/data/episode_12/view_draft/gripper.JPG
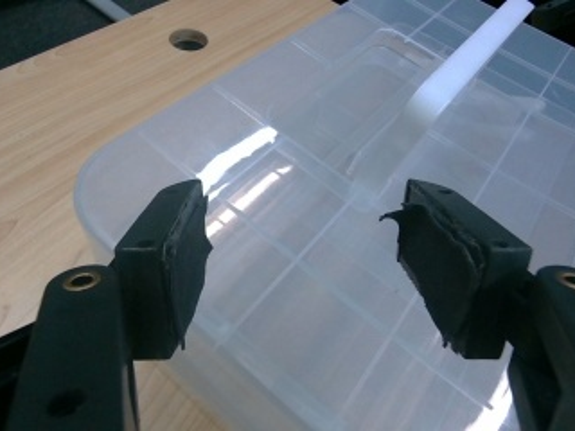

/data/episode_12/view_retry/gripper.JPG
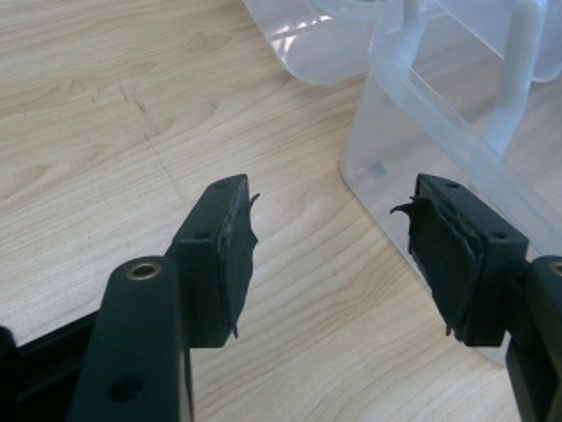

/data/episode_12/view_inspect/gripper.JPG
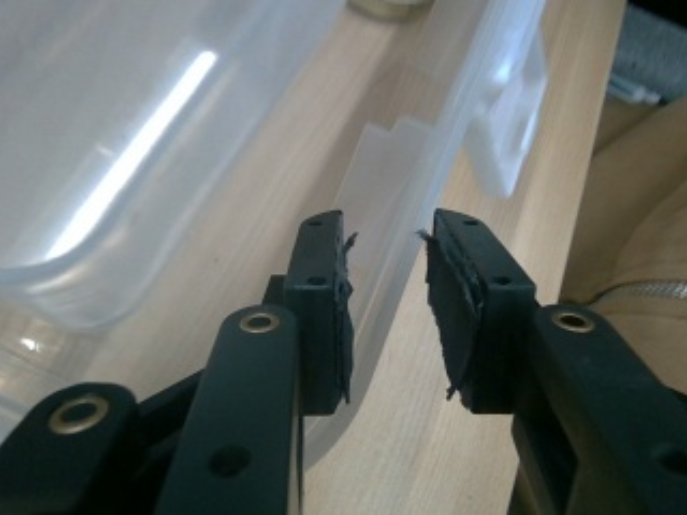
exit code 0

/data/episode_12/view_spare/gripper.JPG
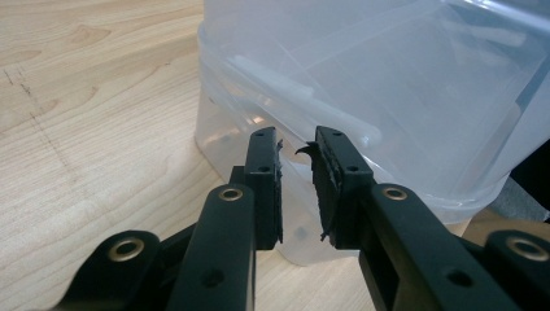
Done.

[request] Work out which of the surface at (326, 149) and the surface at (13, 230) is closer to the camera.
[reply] The surface at (326, 149)
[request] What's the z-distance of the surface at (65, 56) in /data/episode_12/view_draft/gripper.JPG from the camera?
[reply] 44.3 cm
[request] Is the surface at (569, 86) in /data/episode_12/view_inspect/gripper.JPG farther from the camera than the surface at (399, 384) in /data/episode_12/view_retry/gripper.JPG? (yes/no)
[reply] Yes
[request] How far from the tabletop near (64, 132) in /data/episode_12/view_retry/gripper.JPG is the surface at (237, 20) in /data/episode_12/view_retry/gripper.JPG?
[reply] 17.1 cm
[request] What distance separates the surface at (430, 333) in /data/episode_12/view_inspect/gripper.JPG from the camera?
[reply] 20.8 cm
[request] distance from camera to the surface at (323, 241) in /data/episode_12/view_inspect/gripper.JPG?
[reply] 9.4 cm
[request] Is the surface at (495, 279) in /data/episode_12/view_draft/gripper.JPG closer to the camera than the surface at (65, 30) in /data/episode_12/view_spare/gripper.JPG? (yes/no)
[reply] Yes
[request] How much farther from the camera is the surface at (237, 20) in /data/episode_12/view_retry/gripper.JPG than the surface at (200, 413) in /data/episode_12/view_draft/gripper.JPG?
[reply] 6.3 cm
